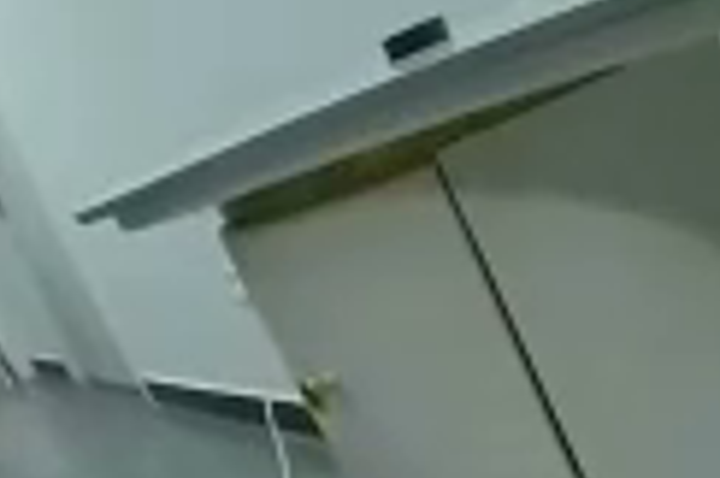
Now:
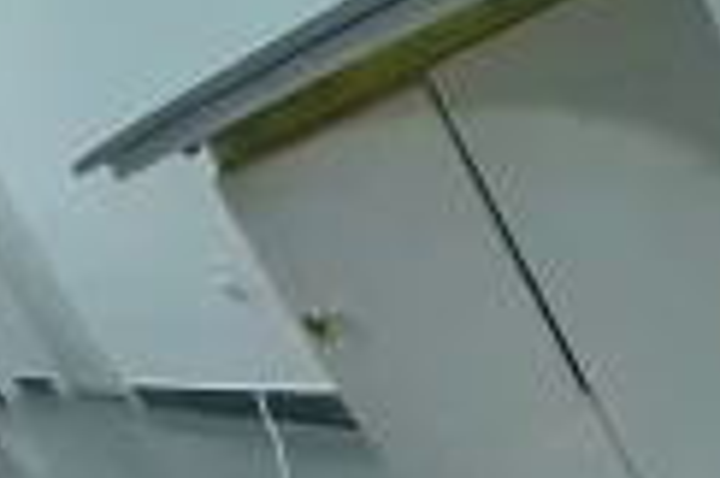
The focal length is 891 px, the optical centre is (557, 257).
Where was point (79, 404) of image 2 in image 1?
[91, 393]
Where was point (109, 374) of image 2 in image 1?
[122, 367]
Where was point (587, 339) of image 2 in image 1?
[587, 430]
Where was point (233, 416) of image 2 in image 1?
[240, 420]
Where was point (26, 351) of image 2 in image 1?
[43, 335]
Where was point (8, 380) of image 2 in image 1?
[25, 361]
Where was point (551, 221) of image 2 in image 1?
[559, 310]
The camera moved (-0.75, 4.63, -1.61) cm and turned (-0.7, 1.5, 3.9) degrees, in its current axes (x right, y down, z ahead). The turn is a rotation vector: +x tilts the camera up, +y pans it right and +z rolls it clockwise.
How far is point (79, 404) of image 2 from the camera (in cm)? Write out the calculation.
Same point in image 1: (91, 393)
Lens distortion: too large to triangulate
Depth by eye ≈ 338.0 cm
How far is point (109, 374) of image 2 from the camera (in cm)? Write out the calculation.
Same point in image 1: (122, 367)
Lens distortion: too large to triangulate
Depth by eye ≈ 305.9 cm
